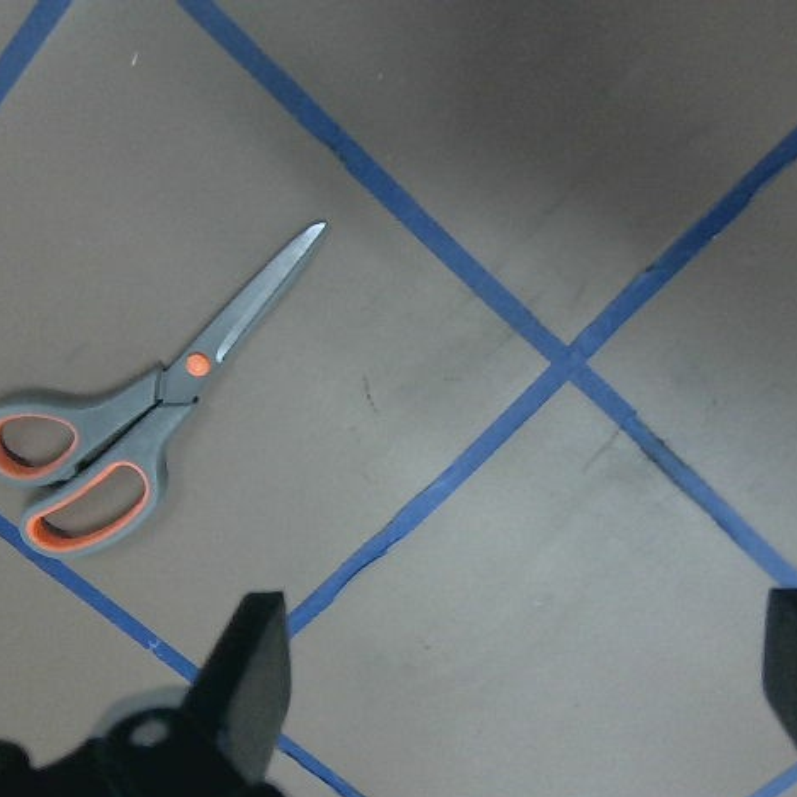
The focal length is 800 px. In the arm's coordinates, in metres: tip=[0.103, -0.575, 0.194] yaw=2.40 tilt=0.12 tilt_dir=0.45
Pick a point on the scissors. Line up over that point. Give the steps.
Scissors: pixel (118, 432)
Going straight down, the gripper lands at: (525, 362)
Offset right in the image ≈ -0.174 m
Offset up in the image ≈ -0.028 m
Image right, in the arm's axes = (cos(yaw), sin(yaw)) = (cos(2.40), sin(2.40)) = (-0.737, 0.675)
Image up, in the arm's axes = (-sin(yaw), cos(yaw)) = (-0.675, -0.737)
Move = offset right * image right + offset up * image up = -0.174 * (-0.737, 0.675) + (-0.028) * (-0.675, -0.737) = (0.147, -0.097) m
Goal = tip + move = (0.103, -0.575) + (0.147, -0.097) = (0.250, -0.672) m
Distance to move = sqrt(0.147^2 + (-0.097)^2) = 0.176 m
Lined up before the move (within 0.02 m)? 0.176 >= 0.02, so no
